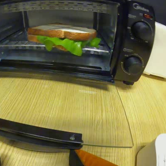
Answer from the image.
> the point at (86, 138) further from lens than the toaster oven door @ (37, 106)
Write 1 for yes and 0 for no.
0
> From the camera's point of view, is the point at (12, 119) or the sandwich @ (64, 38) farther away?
the sandwich @ (64, 38)
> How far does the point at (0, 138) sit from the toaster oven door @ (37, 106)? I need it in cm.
8.0 cm
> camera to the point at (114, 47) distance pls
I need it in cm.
22.5 cm
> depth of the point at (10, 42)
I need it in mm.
271 mm
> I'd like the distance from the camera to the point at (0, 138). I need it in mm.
143 mm
